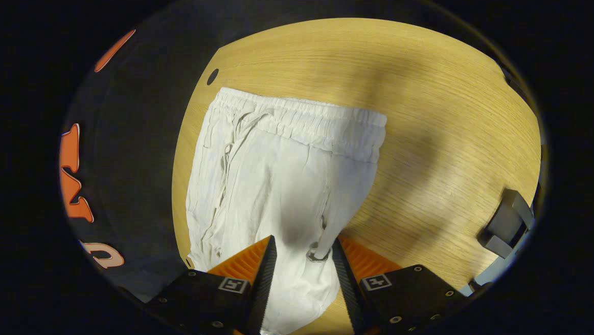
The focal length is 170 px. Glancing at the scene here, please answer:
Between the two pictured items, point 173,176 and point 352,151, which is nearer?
point 352,151

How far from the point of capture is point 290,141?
0.502ft

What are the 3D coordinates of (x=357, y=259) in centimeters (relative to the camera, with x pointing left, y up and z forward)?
(-4.0, -6.9, 8.7)

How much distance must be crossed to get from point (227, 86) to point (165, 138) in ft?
1.097

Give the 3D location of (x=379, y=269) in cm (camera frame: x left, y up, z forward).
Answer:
(-5.0, -7.0, 7.2)

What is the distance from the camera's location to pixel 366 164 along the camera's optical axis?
116mm

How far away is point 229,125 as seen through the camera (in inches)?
8.60

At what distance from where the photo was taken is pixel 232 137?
0.208 meters

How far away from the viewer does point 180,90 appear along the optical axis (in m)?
0.367

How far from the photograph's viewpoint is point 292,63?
17.3 centimetres

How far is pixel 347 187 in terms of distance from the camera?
120mm

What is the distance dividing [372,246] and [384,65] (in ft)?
0.613

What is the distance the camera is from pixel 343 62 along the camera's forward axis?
13.5 cm

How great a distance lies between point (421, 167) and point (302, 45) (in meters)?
0.223

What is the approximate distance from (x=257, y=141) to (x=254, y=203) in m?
0.077

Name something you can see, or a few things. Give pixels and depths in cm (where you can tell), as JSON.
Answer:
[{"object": "white trousers", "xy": [277, 175], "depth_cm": 15.7}, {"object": "dark block", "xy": [505, 224]}, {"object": "wooden worktop", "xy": [431, 108], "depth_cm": 9.0}, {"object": "elastic waist", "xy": [303, 121], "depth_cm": 14.8}]

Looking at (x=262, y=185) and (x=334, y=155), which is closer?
(x=334, y=155)

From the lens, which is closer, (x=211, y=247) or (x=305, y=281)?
(x=305, y=281)
